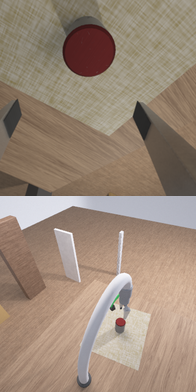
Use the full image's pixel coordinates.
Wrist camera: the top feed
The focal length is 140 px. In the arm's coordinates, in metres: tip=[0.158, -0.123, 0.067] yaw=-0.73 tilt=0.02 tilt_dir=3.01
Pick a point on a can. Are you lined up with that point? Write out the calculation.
Can: at (88, 47)
Going straight down, the gripper lands at: (79, 55)
Offset right in the picture ≈ 0.013 m
Offset up in the picture ≈ 0.010 m
Picture right, in the arm's axes = (cos(yaw), sin(yaw)) = (cos(-0.73), sin(-0.73)) = (0.745, -0.667)
Picture up, in the arm's axes = (-sin(yaw), cos(yaw)) = (0.667, 0.745)
Move = offset right × picture right + offset up × picture up = 0.013 × (0.745, -0.667) + 0.010 × (0.667, 0.745) = (0.016, -0.001) m
Goal = tip + move = (0.158, -0.123) + (0.016, -0.001) = (0.174, -0.124) m
Distance to move = √(0.016² + (-0.001)²) = 0.016 m
Lined up (within 0.02 m)? 0.016 < 0.02, so yes
